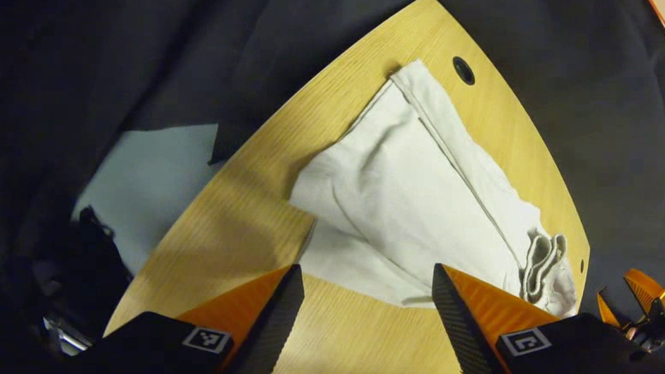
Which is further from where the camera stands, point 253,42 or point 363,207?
point 253,42

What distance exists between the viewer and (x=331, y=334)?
0.753 ft

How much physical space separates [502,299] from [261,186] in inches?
7.68

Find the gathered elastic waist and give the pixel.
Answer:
[540,264]

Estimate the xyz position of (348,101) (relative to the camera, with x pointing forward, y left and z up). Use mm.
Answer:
(288, -17, 107)

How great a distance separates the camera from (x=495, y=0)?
343mm

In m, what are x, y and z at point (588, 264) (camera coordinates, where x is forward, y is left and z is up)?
(0.714, -1.023, -0.423)

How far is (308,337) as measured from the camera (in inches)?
8.60

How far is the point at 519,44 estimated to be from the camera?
399 millimetres

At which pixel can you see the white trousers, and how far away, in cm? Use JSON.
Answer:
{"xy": [413, 204], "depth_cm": 30.6}

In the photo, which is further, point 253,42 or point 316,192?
point 253,42

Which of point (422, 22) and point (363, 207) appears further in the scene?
point (422, 22)

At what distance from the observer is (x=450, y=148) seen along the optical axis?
0.359 m

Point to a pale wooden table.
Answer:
(371, 365)

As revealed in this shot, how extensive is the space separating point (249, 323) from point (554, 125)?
75.0cm

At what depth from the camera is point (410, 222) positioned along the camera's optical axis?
0.296 metres

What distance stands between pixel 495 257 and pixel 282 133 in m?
0.383

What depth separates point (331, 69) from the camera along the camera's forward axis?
28.4 cm

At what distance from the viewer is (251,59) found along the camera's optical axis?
544 mm

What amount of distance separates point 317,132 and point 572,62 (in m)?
0.547
